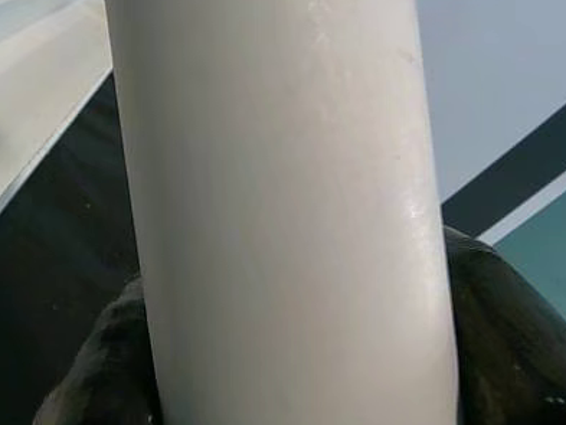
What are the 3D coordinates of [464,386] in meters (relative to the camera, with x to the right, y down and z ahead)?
(0.019, 0.019, 0.065)

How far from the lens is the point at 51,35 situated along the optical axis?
0.293 meters

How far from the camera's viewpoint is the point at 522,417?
0.191 ft

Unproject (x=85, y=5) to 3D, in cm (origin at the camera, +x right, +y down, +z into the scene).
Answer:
(-12.5, -13.1, 35.7)

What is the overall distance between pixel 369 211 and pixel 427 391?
0.064 ft

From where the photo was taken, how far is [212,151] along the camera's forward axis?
5.7 centimetres

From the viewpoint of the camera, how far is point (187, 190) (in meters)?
0.058

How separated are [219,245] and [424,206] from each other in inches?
0.89

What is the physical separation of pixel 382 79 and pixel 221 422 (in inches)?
1.50

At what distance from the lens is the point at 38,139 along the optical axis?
22.5 cm

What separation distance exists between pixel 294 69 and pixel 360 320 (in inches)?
0.98

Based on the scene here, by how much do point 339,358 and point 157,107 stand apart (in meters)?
0.031

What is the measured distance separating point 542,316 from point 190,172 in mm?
41

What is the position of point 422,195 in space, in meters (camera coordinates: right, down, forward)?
(0.015, -0.002, 0.064)

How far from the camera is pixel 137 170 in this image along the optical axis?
0.063m

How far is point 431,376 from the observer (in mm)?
62

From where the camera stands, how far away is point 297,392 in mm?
57

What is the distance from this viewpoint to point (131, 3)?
0.060 meters
